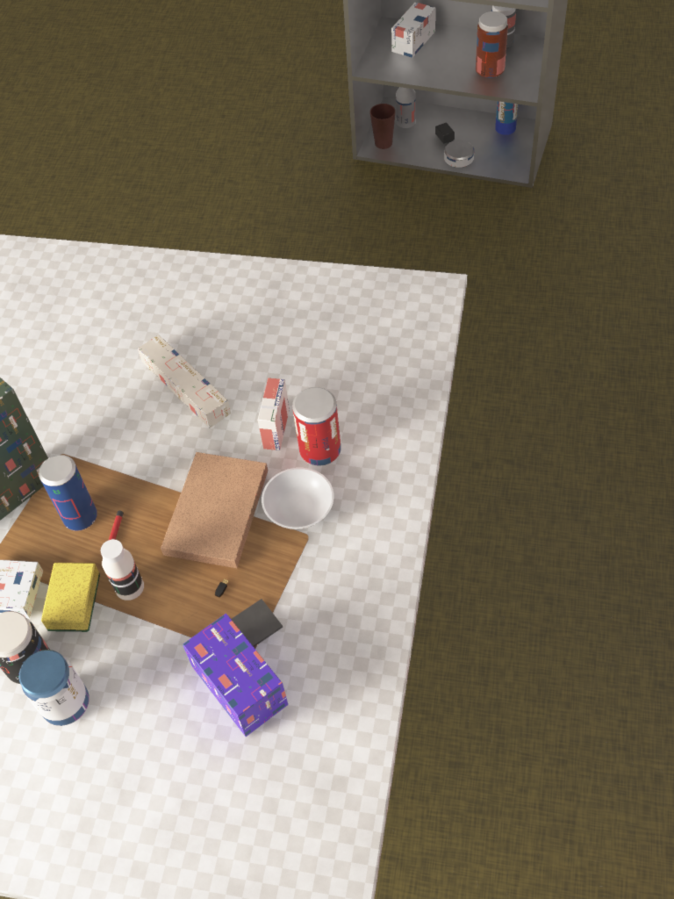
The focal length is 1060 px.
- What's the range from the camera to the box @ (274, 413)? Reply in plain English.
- Looks like 1.62 m.
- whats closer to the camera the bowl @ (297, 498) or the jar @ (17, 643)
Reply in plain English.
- The jar, by the look of it.
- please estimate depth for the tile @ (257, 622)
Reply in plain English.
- Approximately 1.50 m.
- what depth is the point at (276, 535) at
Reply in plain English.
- Around 1.59 m.
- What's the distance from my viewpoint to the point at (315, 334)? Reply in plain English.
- It's 1.81 m away.
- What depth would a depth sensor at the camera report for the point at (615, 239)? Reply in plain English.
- About 2.83 m.
